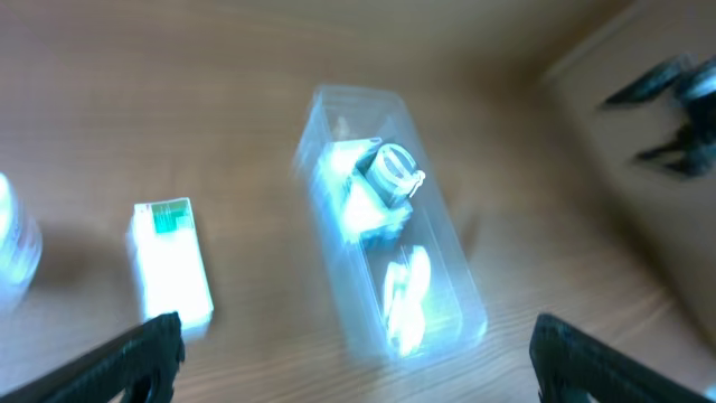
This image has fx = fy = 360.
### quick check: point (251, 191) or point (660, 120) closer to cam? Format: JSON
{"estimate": "point (251, 191)"}

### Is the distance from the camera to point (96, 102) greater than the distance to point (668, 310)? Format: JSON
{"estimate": false}

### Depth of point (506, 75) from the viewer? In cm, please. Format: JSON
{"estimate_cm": 87.6}

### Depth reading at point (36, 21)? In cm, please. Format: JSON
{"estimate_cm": 43.1}

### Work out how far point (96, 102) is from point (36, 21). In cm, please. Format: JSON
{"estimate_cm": 13.0}

